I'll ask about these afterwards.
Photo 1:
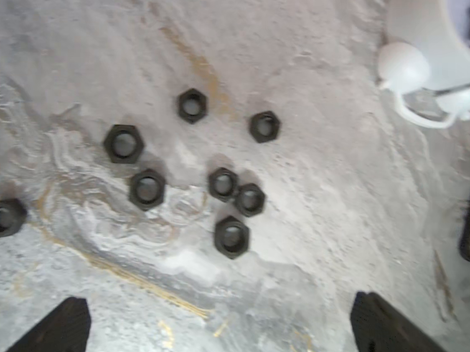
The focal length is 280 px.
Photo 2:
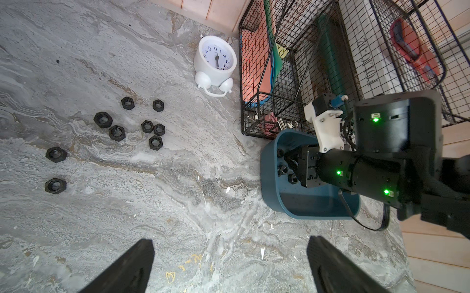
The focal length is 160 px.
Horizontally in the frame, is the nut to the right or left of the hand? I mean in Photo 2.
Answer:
Left
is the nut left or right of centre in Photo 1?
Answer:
Left
